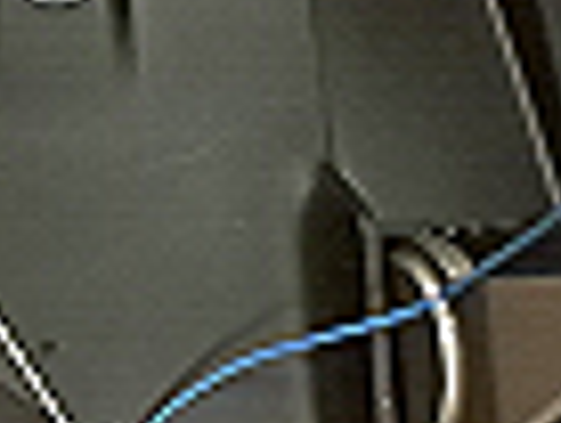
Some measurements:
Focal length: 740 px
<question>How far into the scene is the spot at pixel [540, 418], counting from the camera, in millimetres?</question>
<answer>It's roughly 363 mm from the lens.</answer>
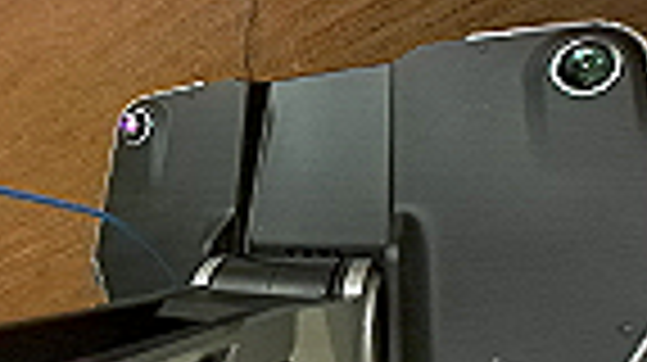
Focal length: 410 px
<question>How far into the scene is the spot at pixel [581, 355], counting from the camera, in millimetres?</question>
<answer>It's roughly 366 mm from the lens.</answer>
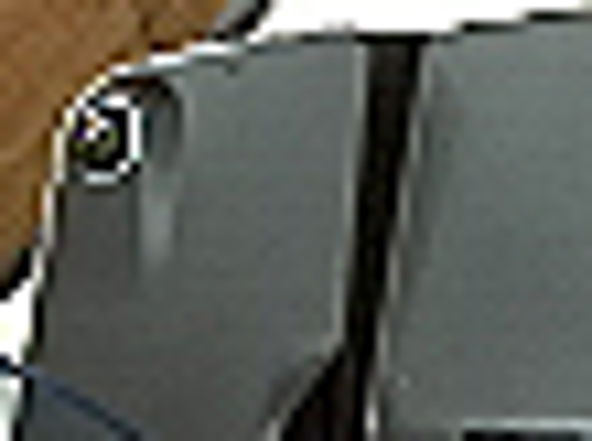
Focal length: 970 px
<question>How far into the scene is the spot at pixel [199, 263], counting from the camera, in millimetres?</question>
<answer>It's roughly 587 mm from the lens.</answer>
